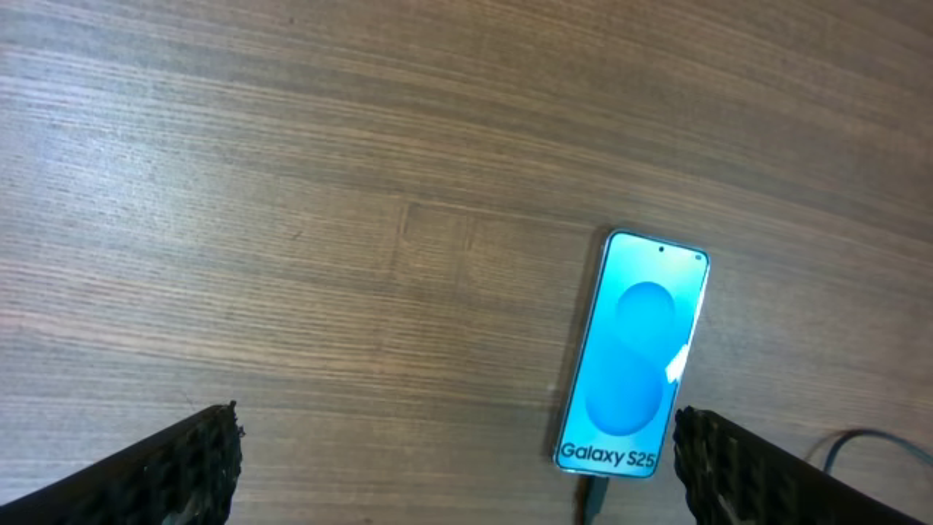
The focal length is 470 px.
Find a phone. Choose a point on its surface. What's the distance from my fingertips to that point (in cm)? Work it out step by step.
Where the fingertips would meet: pixel (462, 431), depth ≈ 9.5 cm
Phone: pixel (652, 270), depth ≈ 27.9 cm
Forward = object depth - fingertip depth = 27.9 - 9.5 = 18.4 cm
Right of the fingertips ≈ 11.0 cm
Down from the fingertips ≈ -3.0 cm
Total distance = sqrt(forward^2 + right^2 + down^2) = sqrt(18.4^2 + 11.0^2 + (-3.0)^2) = 21.6 cm
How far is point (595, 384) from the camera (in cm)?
28.0
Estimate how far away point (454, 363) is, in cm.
26.7
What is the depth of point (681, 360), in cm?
28.9
